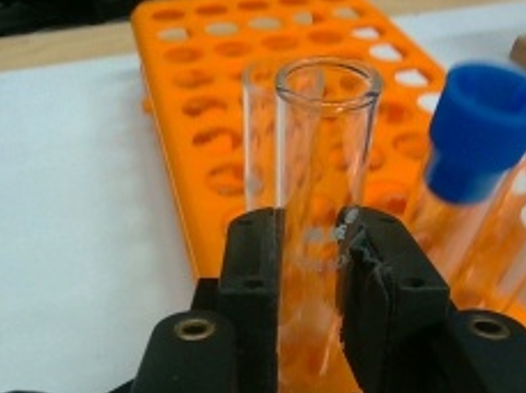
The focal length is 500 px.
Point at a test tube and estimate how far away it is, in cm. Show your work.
Position in the image: (494, 106)
Edges: (414, 234), (512, 72)
Apparent span = √((512 − 414)² + (234 − 72)²) = 189 px
Real span ≈ 2.9 cm
Distance = focal length × real span ÷ apparent span = 500 × 2.9 ÷ 189 = 7.7 cm
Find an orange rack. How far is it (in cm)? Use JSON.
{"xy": [207, 33], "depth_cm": 24.1}
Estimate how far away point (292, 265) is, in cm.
7.7
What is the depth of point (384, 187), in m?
0.16
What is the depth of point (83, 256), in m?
0.20
